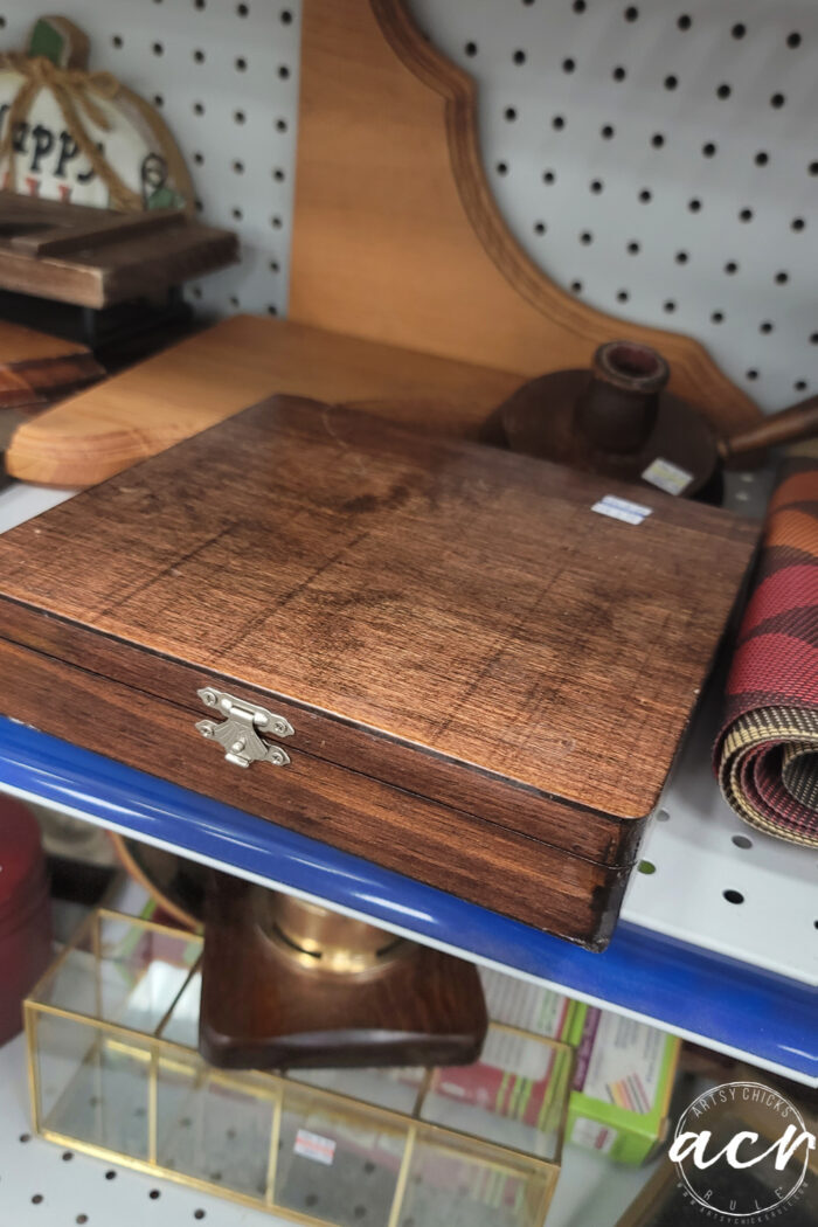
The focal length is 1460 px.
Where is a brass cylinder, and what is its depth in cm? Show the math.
Location: (326, 936)
Endpoints: (257, 914), (401, 957)
Apparent size = √((401 − 257)² + (957 − 914)²) = 150 px
Physical size ≈ 7.0 cm
Depth = focal length × physical size / apparent size = 1460 × 7.0 / 150 = 68.1 cm
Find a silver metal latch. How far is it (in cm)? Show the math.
Location: (244, 729)
Endpoints: (196, 692), (289, 758)
Apparent size = √((289 − 196)² + (758 − 692)²) = 114 px
Physical size ≈ 3.9 cm
Depth = focal length × physical size / apparent size = 1460 × 3.9 / 114 = 49.9 cm
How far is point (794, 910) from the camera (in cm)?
50.0
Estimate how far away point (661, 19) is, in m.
0.666
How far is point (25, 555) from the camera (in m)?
0.529
